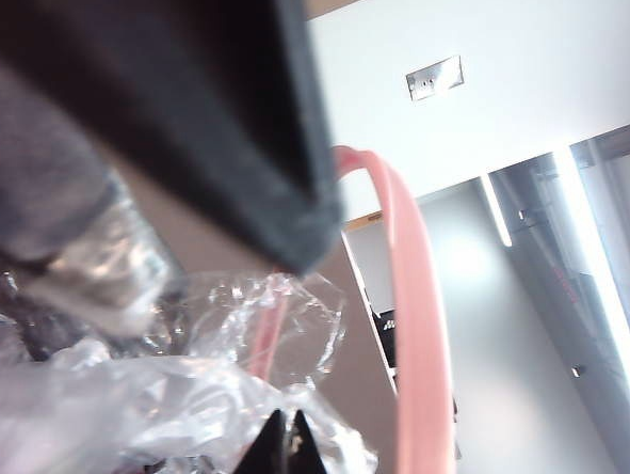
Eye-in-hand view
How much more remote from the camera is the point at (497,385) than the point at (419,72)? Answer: The gap is 3.46 m.
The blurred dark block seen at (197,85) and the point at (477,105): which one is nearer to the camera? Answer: It's the blurred dark block seen at (197,85).
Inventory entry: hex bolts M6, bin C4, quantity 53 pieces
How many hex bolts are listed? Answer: There are 53 pieces listed.
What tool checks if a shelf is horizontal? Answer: A spirit level
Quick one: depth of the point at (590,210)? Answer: Looks like 4.00 m.
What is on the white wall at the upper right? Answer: It is a wall socket plate.
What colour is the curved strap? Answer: The curved strap is pink.
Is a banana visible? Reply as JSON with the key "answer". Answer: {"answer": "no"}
